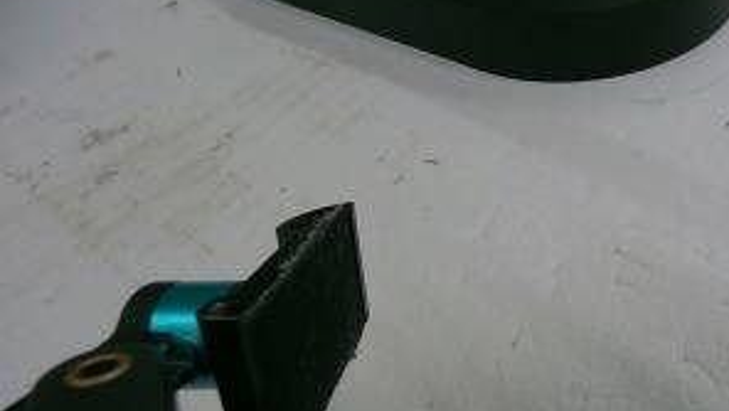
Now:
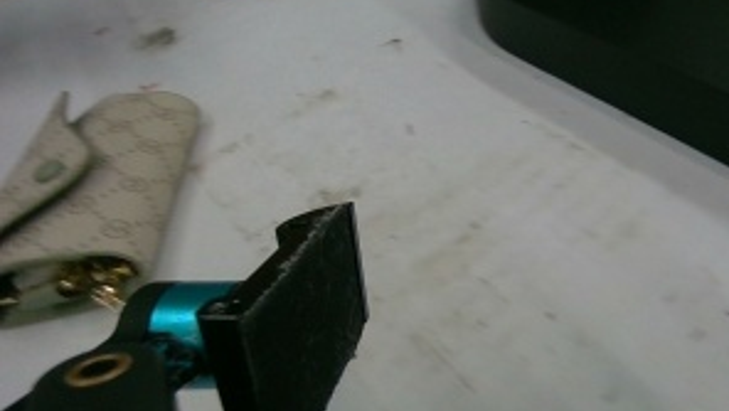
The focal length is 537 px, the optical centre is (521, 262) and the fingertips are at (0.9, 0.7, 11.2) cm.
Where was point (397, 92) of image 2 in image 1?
[170, 44]
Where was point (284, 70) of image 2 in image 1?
[62, 40]
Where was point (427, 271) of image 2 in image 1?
[182, 177]
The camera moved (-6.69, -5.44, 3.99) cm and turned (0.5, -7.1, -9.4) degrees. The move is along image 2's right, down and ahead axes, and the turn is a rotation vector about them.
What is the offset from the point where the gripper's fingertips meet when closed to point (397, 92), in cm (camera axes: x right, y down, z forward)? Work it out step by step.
Same point in image 1: (170, 44)
Lens distortion: small
Without the rotation = (170, 44) rotated by (-0.5, 7.1, 9.4) degrees = (295, 18)
Disparity in x = 295 - 397 = -102 px
Pixels from centre = 295 - 521 = -226 px
Depth = (focal length × move right - pixels from centre × move ahead) / disparity = (537 × (-6.69) - (-226) × 3.99) / (-102) = (-3592.53 - (-901.74)) / (-102) = -2690.79 / (-102) = 26.4 cm
Right of the camera = (x - centre x) × depth / focal length = (397 - 521) × 26.4 / 537 = -6.1 cm
Down from the camera = (y - centre y) × depth / focal length = (92 - 262) × 26.4 / 537 = -8.4 cm
Offset = (right, down, depth) - fingertips = (-6.1, -8.4, 26.4) - (0.9, 0.7, 11.2) = (-7.0, -9.1, 15.2) cm
Between the fingers? no
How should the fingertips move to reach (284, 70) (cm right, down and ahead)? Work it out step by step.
Same point in image 1: (62, 40)
Lens distortion: small
Without the rotation = (62, 40) rotated by (-0.5, 7.1, 9.4) degrees = (204, 4)
Disparity in x = 204 - 284 = -80 px
Pixels from centre = 204 - 521 = -317 px
Depth = (focal length × move right - pixels from centre × move ahead) / disparity = (537 × (-6.69) - (-317) × 3.99) / (-80) = (-3592.53 - (-1264.83)) / (-80) = -2327.7 / (-80) = 29.1 cm
Right of the camera = (x - centre x) × depth / focal length = (284 - 521) × 29.1 / 537 = -12.8 cm
Down from the camera = (y - centre y) × depth / focal length = (70 - 262) × 29.1 / 537 = -10.4 cm
Offset = (right, down, depth) - fingertips = (-12.8, -10.4, 29.1) - (0.9, 0.7, 11.2) = (-13.7, -11.1, 17.9) cm
Between the fingers? no
